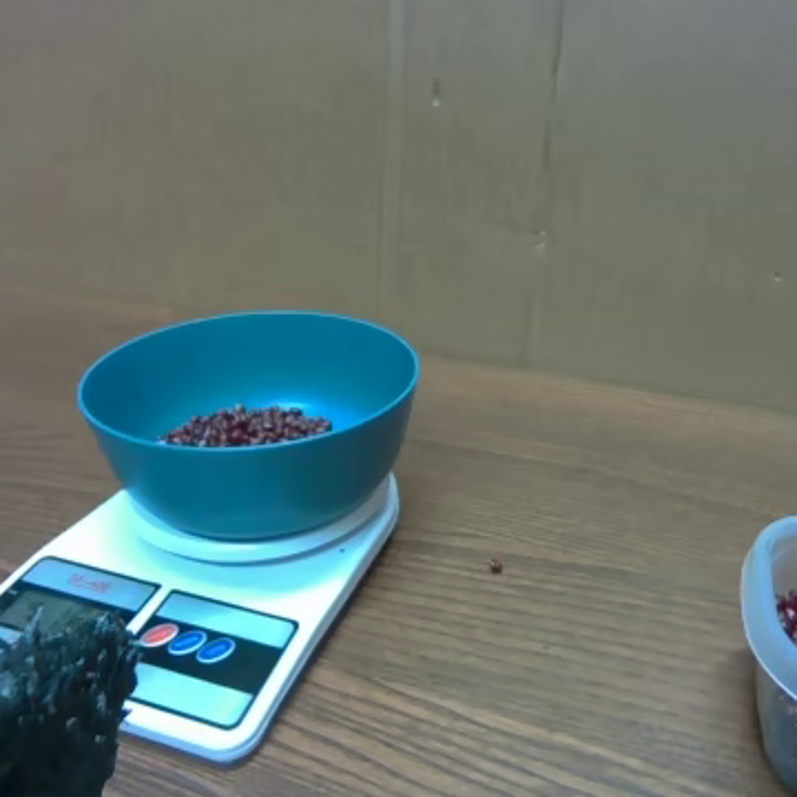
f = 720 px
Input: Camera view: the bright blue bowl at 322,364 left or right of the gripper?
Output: left
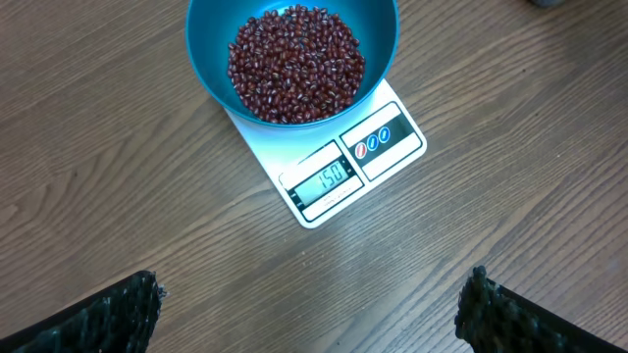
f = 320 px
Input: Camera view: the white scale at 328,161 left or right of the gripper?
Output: right
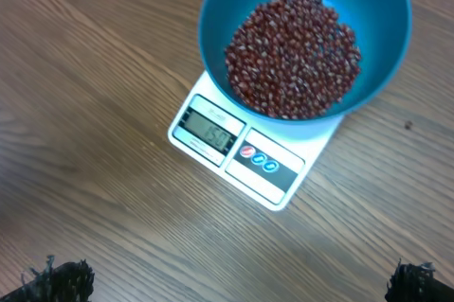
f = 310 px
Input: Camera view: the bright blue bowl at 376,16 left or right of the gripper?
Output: right
